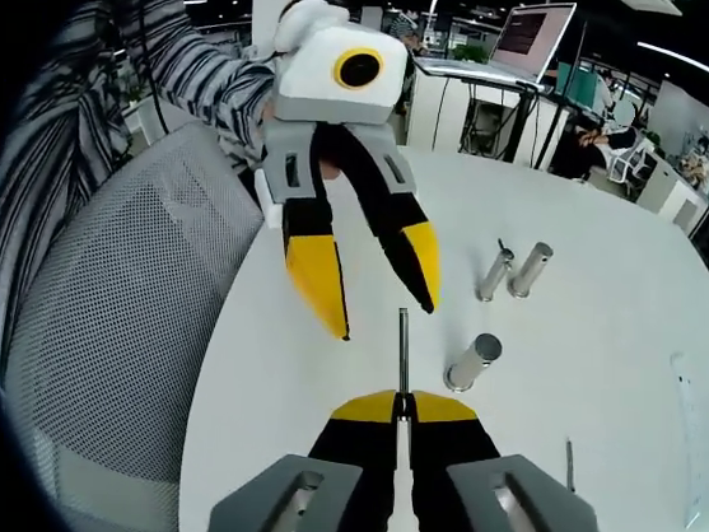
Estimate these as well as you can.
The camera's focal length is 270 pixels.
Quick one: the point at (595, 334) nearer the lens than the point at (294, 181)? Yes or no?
No
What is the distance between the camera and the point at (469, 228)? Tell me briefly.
Maybe 315 mm.
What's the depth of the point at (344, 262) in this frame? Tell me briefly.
280 mm, roughly.
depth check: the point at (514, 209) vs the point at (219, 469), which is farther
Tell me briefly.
The point at (514, 209) is farther.
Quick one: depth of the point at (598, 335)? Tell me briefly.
Looks like 202 mm.
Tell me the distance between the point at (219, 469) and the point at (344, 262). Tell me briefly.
Estimated: 230 mm.
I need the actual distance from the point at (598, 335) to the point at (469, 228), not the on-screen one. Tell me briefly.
I'd say 212 mm.
